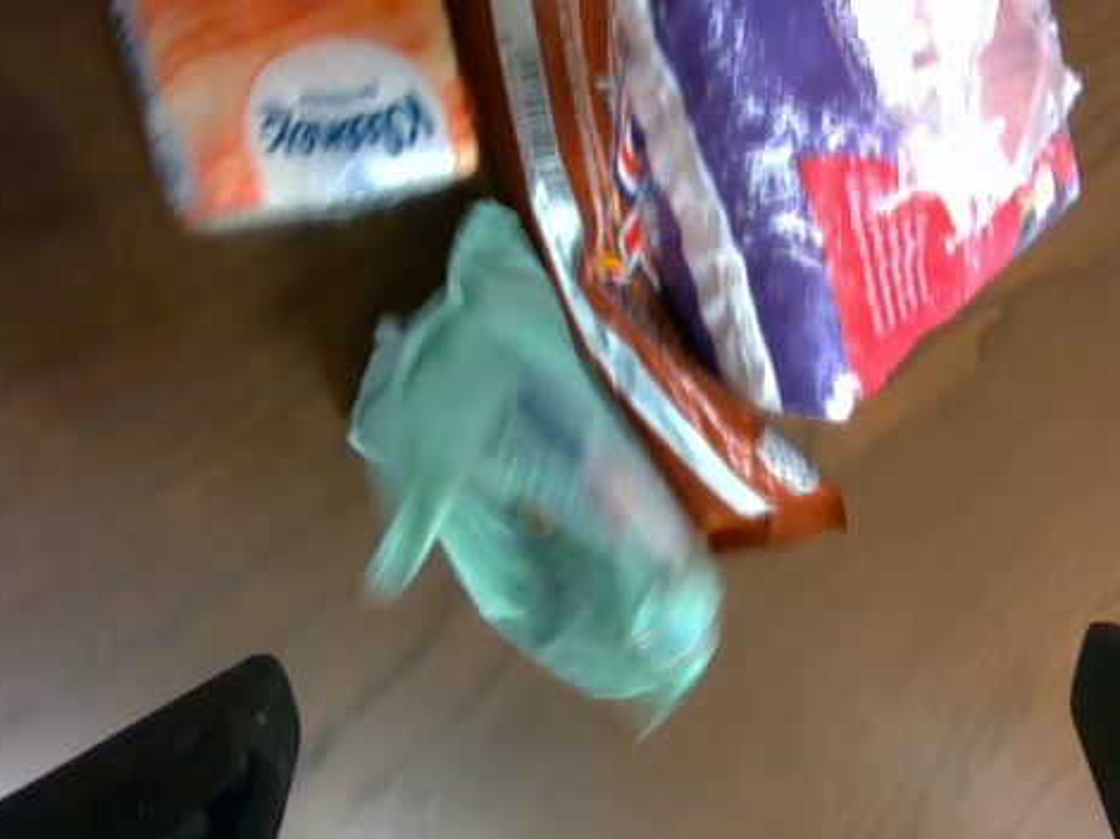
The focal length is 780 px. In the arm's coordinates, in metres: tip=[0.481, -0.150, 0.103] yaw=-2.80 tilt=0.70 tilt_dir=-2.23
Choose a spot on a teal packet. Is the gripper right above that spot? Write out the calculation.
Teal packet: at (513, 475)
Spot straight below the gripper: (404, 544)
Offset right in the image: about 0.008 m
Offset up in the image: about 0.020 m
Image right, in the arm's axes = (cos(yaw), sin(yaw)) = (cos(-2.80), sin(-2.80)) = (-0.942, -0.335)
Image up, in the arm's axes = (-sin(yaw), cos(yaw)) = (0.335, -0.942)
Move = offset right * image right + offset up * image up = 0.008 * (-0.942, -0.335) + 0.020 * (0.335, -0.942) = (-0.001, -0.022) m
New position = tip + move = (0.481, -0.150) + (-0.001, -0.022) = (0.480, -0.172) m
Length of the move = sqrt((-0.001)^2 + (-0.022)^2) = 0.022 m
Lined up (within 0.02 m)? 0.022 >= 0.02, so no
